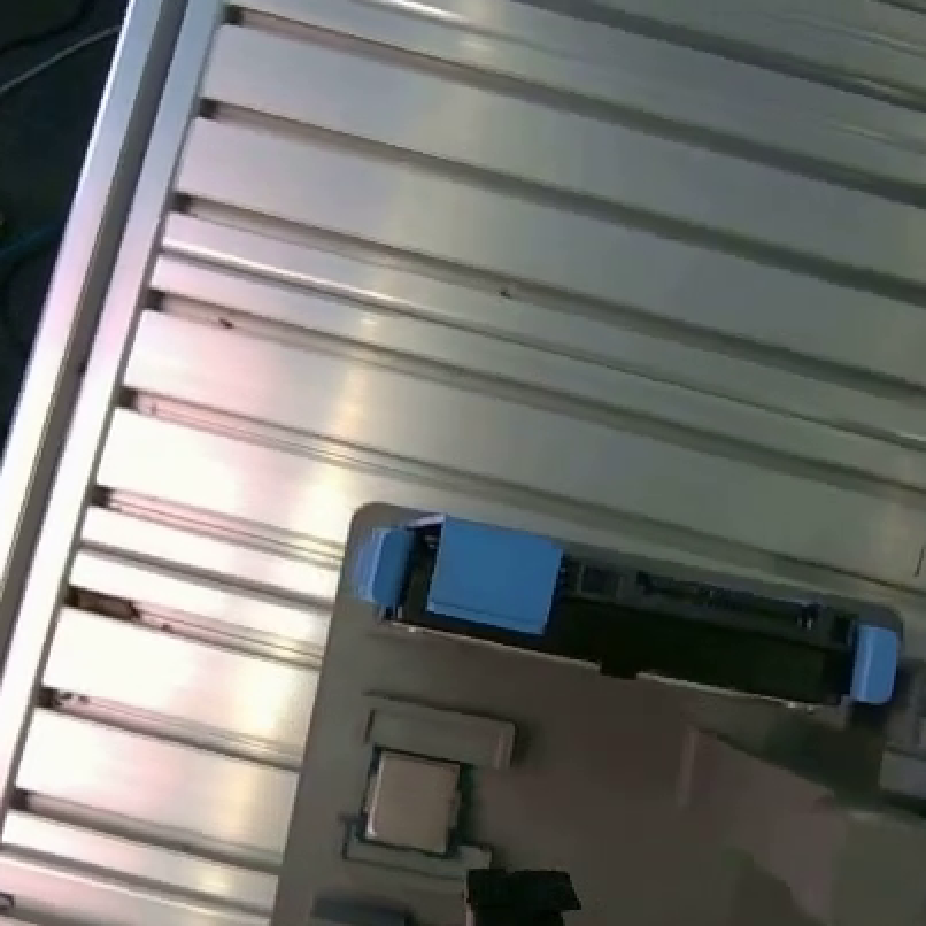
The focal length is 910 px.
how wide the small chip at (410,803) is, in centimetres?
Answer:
About 3.3 centimetres, judging by the image.
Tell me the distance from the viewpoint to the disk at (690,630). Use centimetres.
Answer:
20.0 centimetres.
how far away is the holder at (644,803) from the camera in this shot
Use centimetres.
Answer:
That's 34.5 centimetres.
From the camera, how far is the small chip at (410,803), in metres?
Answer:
The camera is 0.333 metres from the small chip at (410,803).
